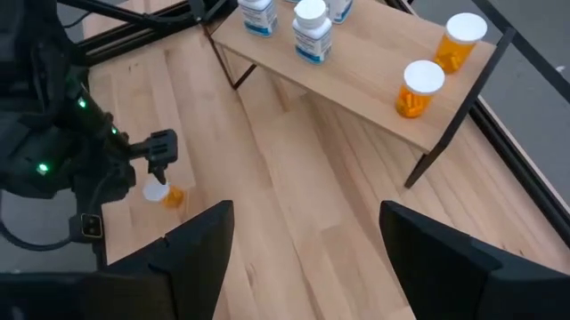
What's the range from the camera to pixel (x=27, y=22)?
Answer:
about 27.0 centimeters
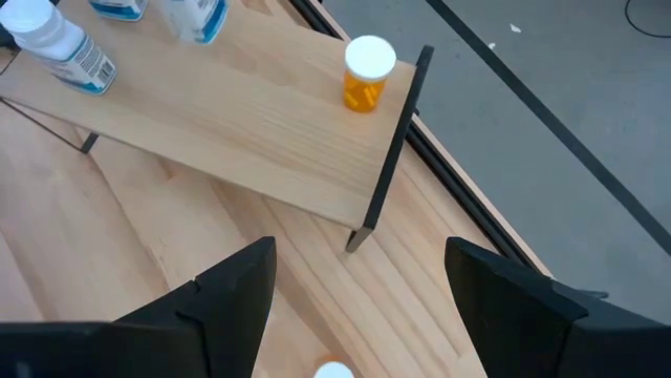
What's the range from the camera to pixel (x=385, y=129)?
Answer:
about 35.3 centimeters
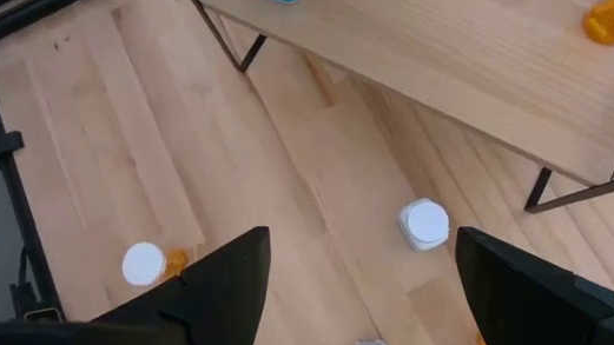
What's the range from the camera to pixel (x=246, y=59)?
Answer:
about 51.8 centimeters
